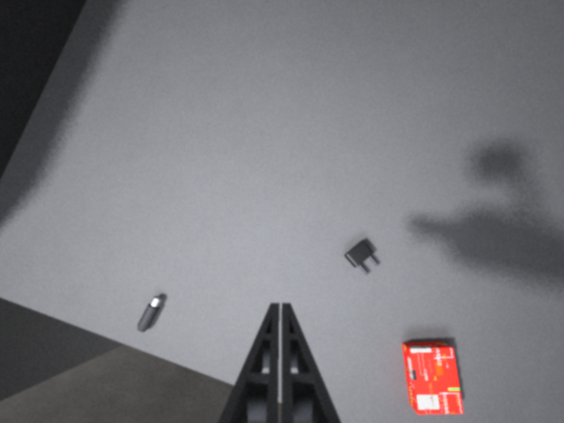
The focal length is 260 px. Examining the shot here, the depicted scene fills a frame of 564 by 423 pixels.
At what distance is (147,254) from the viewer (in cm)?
39.7

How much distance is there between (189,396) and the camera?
765 millimetres

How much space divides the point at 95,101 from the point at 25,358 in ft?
3.945

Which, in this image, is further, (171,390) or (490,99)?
(171,390)

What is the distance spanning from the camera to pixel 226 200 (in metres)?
0.404

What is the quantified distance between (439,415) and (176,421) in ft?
2.095

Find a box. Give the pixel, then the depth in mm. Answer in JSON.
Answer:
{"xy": [432, 377], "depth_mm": 311}

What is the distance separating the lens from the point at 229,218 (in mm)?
398

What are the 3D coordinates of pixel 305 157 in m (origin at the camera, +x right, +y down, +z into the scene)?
(0.038, -0.086, 0.407)

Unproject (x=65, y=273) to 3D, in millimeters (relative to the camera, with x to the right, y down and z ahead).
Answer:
(-339, 97, 402)

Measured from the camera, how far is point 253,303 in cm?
37.0

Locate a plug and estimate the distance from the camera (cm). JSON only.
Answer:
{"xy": [149, 314], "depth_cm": 36.3}

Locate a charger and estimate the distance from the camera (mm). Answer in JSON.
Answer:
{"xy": [360, 255], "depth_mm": 354}

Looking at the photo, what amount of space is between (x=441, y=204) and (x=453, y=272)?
0.320ft

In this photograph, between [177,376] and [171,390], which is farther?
[177,376]

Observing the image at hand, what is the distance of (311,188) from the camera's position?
39.7 centimetres

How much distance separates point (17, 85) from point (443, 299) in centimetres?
74.8

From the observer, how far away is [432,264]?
14.20 inches

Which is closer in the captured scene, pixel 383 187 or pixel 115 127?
pixel 383 187

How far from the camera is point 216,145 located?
1.390 ft
